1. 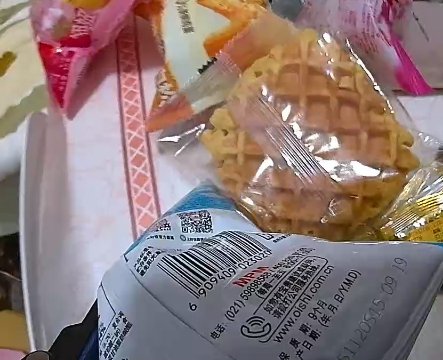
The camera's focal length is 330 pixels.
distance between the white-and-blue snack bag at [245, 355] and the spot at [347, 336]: 2.3 cm
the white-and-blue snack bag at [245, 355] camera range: 6.1 cm
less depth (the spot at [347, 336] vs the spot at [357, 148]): The spot at [347, 336]
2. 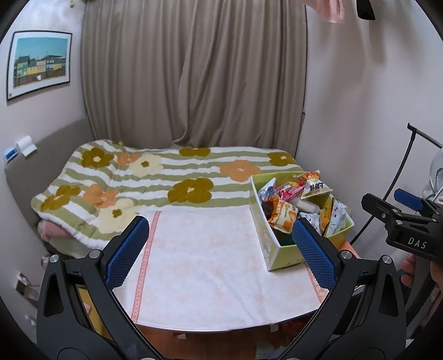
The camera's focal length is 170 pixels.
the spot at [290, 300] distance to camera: 32.1 cm
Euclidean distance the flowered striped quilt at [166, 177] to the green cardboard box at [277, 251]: 96.0 cm
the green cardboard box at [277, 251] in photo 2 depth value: 34.9 cm
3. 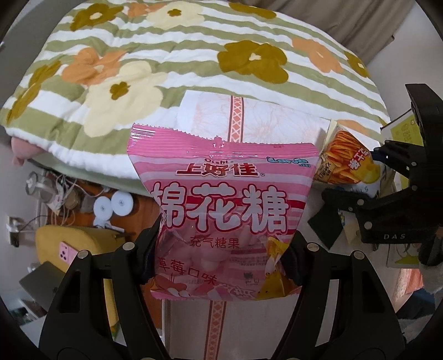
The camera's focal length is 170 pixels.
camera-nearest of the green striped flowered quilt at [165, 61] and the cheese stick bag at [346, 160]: The cheese stick bag
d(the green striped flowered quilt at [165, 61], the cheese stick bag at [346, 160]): 55.7 cm
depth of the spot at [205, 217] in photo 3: 7.2 cm
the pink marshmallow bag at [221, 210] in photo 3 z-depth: 7.2 cm
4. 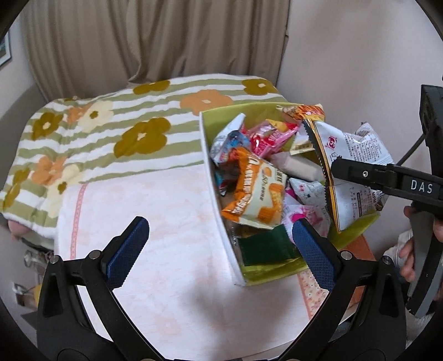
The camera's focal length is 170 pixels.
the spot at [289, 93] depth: 117.3 cm
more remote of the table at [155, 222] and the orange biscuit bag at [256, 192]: The table
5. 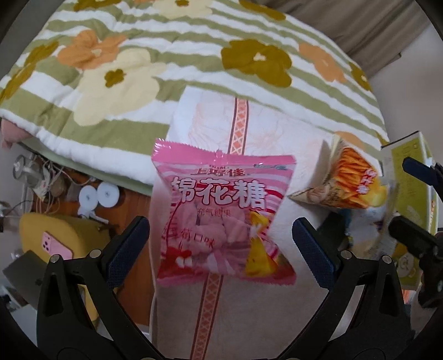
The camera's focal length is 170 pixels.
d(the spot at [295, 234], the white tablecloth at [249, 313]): 12.8 cm
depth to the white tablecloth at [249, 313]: 14.0 cm
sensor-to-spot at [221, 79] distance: 41.1 cm
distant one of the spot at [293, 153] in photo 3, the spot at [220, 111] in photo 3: The spot at [220, 111] in photo 3
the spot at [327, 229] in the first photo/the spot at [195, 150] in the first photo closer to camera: The spot at [327, 229] in the first photo
